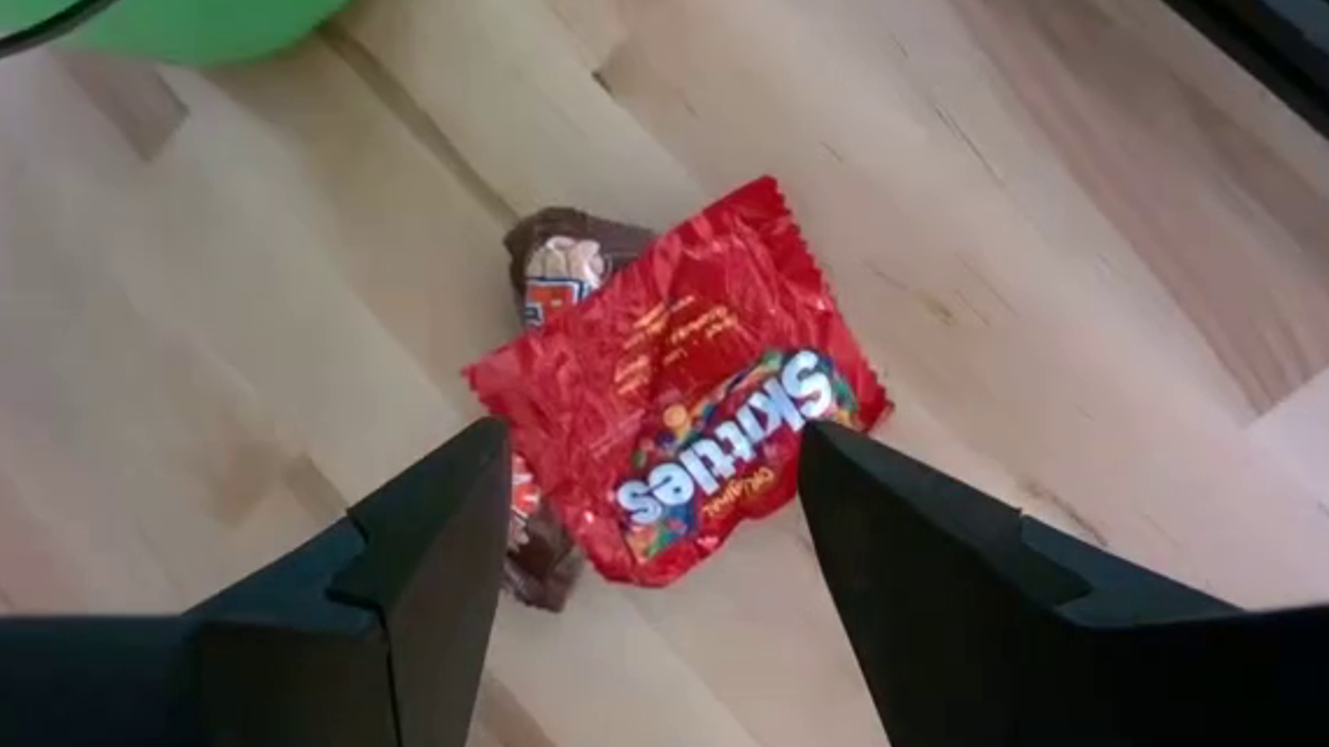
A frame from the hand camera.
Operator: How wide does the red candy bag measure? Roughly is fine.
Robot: It's about 8 cm across.
